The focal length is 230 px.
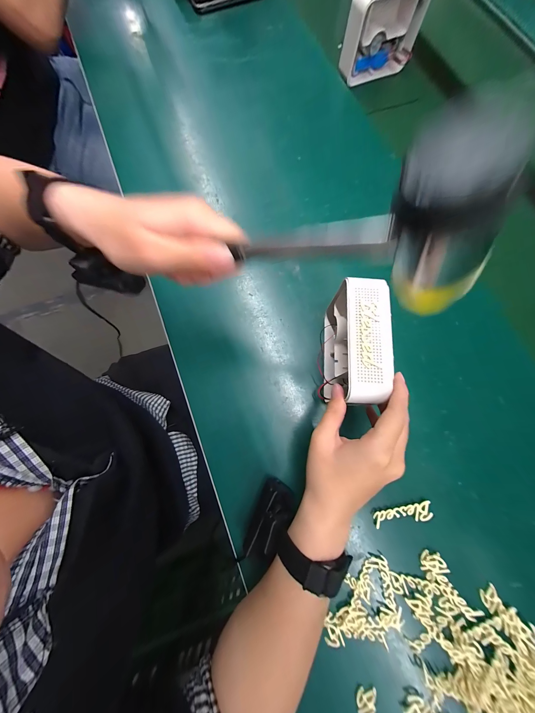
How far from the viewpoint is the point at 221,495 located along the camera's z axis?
11.34 inches

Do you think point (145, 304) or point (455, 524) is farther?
point (145, 304)

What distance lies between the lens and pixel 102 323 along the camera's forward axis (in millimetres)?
1234

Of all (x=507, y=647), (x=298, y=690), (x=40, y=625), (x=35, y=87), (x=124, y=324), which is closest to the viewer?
(x=40, y=625)

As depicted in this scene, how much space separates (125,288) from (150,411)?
0.223 m

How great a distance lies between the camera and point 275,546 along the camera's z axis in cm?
22.2

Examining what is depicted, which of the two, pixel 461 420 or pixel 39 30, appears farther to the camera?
pixel 39 30

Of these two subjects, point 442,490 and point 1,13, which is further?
point 1,13

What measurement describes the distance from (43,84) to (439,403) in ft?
3.505

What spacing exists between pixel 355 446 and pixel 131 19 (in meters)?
0.912

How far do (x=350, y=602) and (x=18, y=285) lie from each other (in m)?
1.868

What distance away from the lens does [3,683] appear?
0.106 metres

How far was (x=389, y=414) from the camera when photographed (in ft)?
0.624

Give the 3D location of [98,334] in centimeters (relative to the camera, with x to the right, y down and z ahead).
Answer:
(-91.7, -11.9, 126.0)

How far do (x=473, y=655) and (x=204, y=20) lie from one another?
1.068m

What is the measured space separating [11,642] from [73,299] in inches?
53.53

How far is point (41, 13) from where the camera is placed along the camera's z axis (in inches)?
15.56

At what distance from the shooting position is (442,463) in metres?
0.277

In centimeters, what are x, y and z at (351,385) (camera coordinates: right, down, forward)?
(7.5, 2.6, 20.7)

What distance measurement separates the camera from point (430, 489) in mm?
269

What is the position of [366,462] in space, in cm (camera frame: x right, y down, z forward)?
(7.7, 8.2, 18.0)

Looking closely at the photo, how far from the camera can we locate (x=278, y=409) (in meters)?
0.297

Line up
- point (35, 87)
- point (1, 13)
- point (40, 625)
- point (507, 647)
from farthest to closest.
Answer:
1. point (35, 87)
2. point (1, 13)
3. point (507, 647)
4. point (40, 625)
